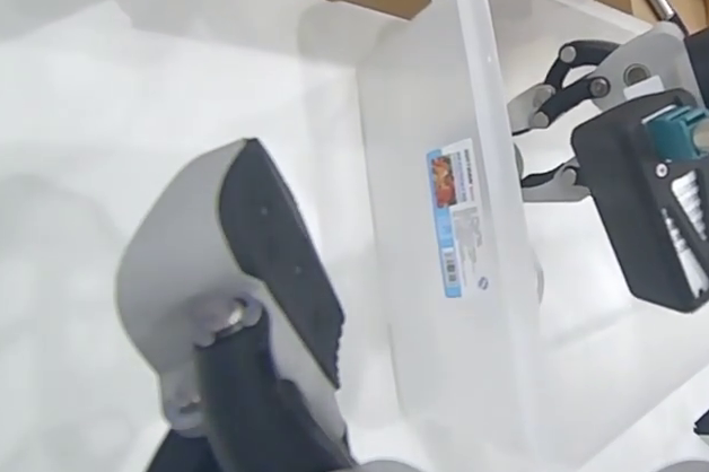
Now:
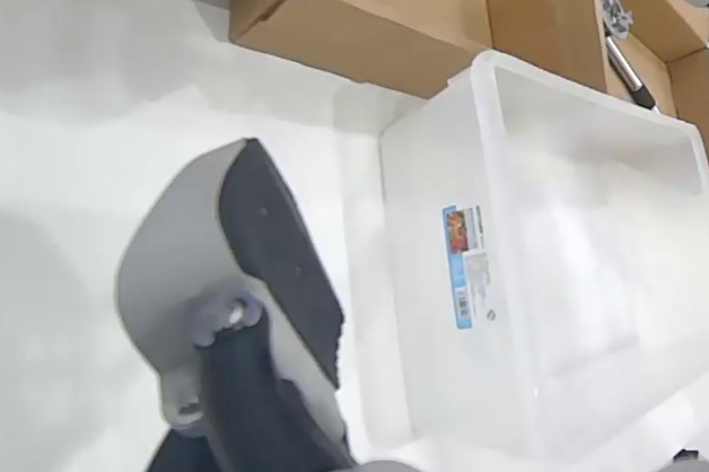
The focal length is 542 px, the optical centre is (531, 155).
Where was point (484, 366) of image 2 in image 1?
[474, 343]
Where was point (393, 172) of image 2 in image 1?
[373, 108]
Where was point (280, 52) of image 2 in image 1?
out of view
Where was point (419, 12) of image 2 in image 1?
out of view
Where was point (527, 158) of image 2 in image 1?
hidden
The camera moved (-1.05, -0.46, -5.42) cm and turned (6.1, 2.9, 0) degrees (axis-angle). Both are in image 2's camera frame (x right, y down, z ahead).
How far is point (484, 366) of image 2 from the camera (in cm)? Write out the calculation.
In image 1: (474, 343)
Lens distortion: small
Without the rotation = (474, 343) rotated by (-6.1, -2.9, 0) degrees = (443, 412)
Parallax in y = 412 - 366 = 46 px
Pixels from centre = 412 - 155 = 257 px
Depth = (focal length × move down - pixels from centre × move ahead) / parallax = (542 × (-0.46) - 257 × (-5.42)) / 46 = (-249.32 - (-1392.94)) / 46 = 1143.62 / 46 = 24.9 cm
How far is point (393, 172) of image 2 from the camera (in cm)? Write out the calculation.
In image 1: (373, 108)
Lens distortion: small
Without the rotation = (373, 108) rotated by (-6.1, -2.9, 0) degrees = (343, 166)
Parallax in x = 343 - 393 = -50 px
Pixels from centre = 343 - 531 = -188 px
Depth = (focal length × move right - pixels from centre × move ahead) / parallax = (542 × (-1.05) - (-188) × (-5.42)) / (-50) = (-569.1 - 1018.96) / (-50) = -1588.06 / (-50) = 31.8 cm
